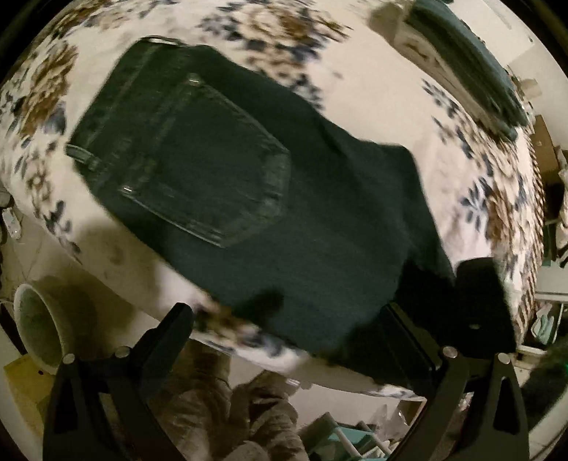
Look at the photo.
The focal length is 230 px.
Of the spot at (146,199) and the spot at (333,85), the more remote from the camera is the spot at (333,85).
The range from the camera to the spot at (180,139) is 15.6 cm.
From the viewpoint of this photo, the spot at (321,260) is 18.3 cm away.
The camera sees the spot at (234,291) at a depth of 17.4 cm.
